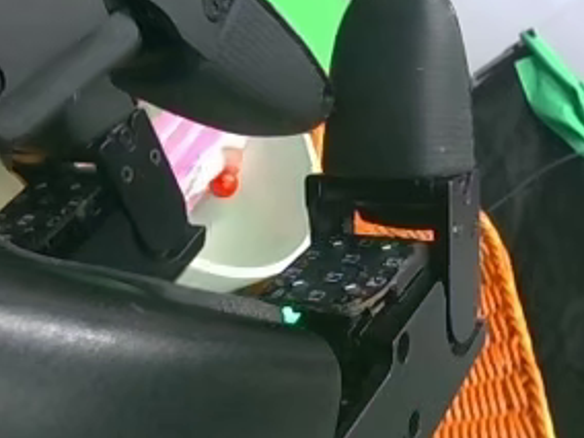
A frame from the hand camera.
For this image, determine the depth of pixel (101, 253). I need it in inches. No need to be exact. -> Roughly 5 inches.
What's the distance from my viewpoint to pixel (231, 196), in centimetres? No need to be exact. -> About 38 centimetres.
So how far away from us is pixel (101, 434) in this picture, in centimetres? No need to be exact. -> It's roughly 7 centimetres from the lens.
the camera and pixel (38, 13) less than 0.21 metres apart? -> Yes
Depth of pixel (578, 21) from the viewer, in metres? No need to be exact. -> Roughly 2.61 metres from the viewpoint.
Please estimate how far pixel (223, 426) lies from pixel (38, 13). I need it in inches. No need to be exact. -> They're about 2 inches apart.
